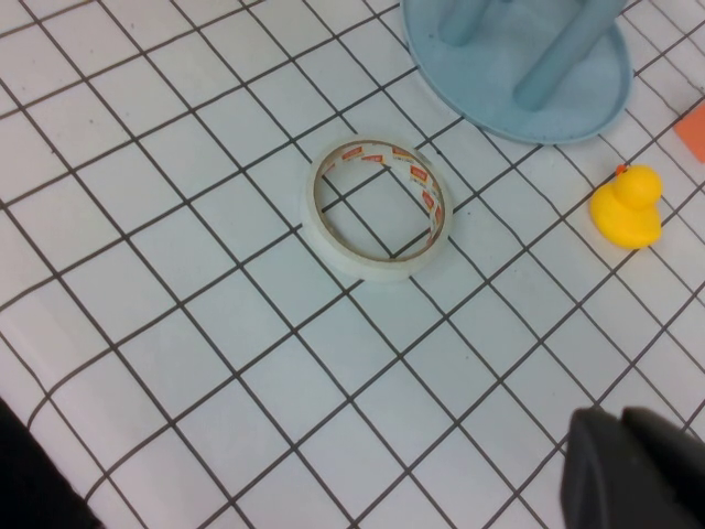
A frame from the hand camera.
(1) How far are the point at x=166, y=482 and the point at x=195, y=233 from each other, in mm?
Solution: 135mm
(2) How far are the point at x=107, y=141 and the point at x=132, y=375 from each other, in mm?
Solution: 138mm
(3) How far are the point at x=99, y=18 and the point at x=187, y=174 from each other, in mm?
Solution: 119mm
